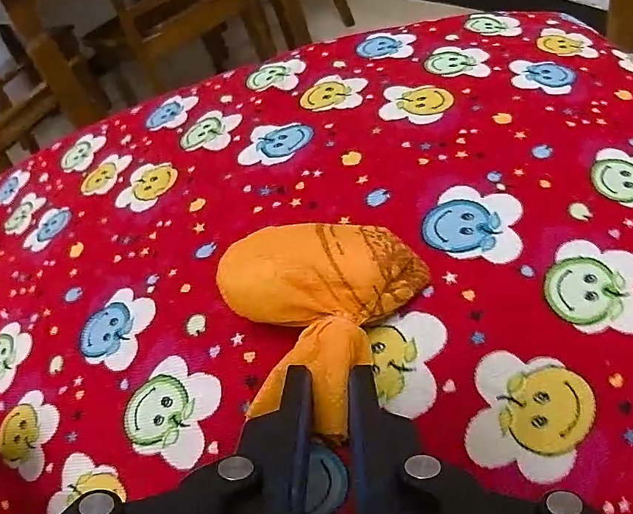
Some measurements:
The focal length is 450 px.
The surface at (135, 126) and the surface at (31, 372) sit about 0.180 metres from each other.
The straight-line distance between the surface at (628, 1) and the surface at (179, 172) is 1.517 metres.
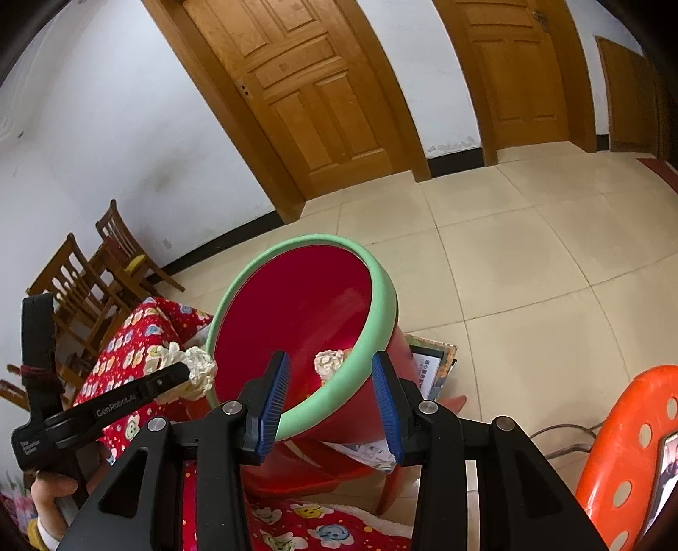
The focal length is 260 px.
The surface at (229, 255) and the surface at (301, 125) sit about 1.042 metres from each other.
The straight-line distance between the surface at (516, 390) and the surface at (195, 380) is 0.703 metres.
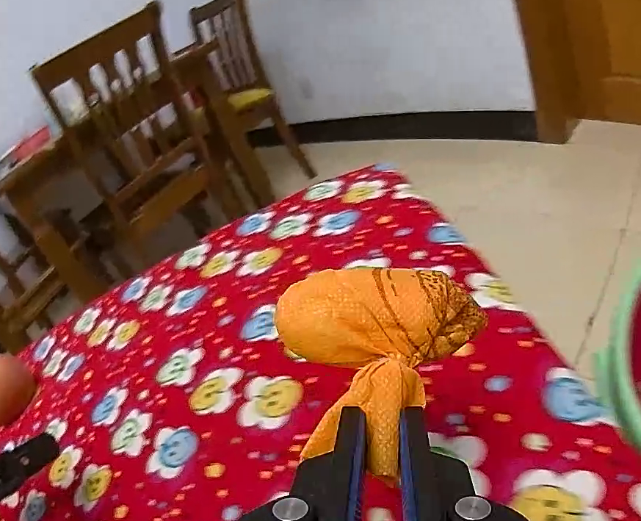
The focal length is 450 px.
The surface at (435, 178) and the surface at (92, 417) sit about 1.468 metres from each other.
The straight-line distance between the surface at (492, 262) and the surface at (5, 193) is 1.312 metres.
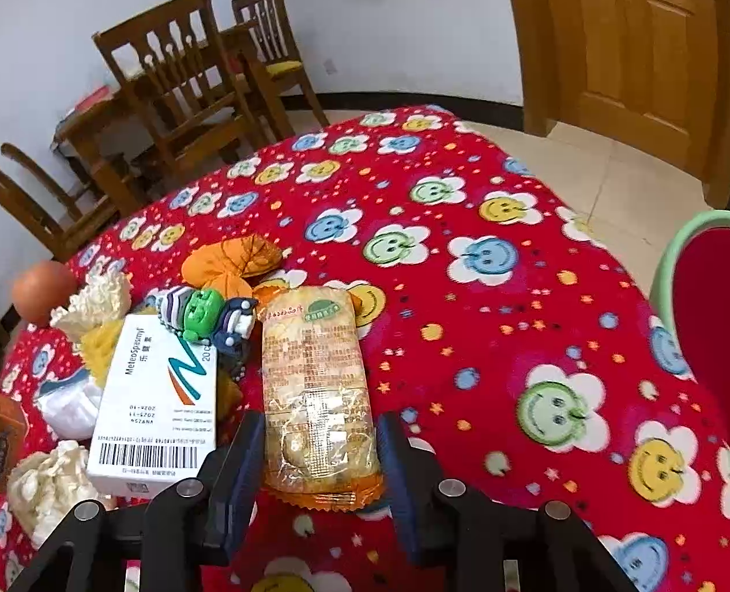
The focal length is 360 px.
The surface at (392, 372) and the surface at (525, 91) sit about 1.573 metres from each other.
The straight-line distance between the surface at (299, 450) and the surface at (181, 497) is 0.048 metres.
